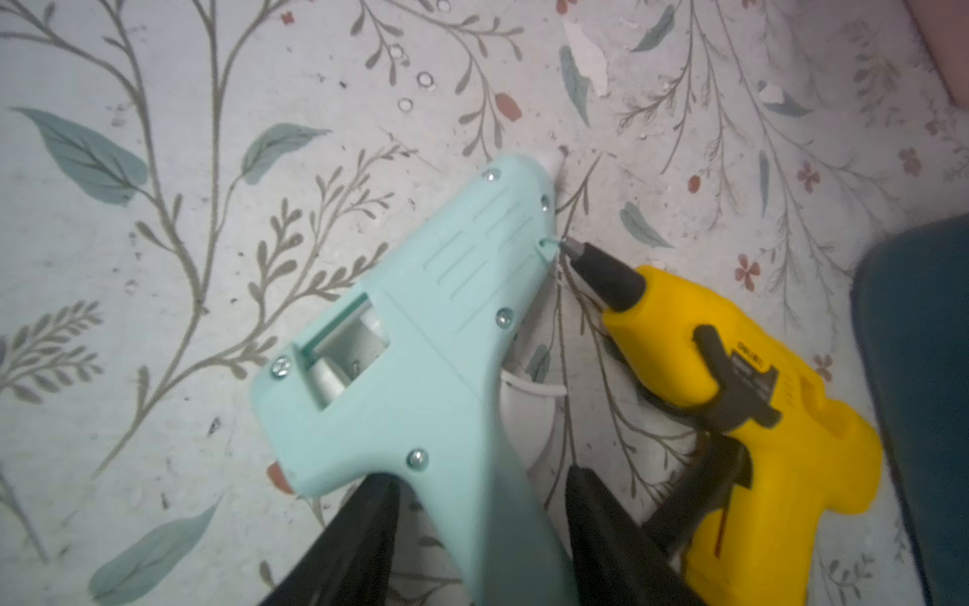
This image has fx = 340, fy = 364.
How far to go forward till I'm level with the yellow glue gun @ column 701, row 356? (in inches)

0.7in

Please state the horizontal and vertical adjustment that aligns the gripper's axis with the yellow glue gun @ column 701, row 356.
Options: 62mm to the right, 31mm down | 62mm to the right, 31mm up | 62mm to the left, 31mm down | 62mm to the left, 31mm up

62mm to the right, 31mm up

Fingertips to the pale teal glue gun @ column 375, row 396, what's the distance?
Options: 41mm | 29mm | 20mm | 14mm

41mm

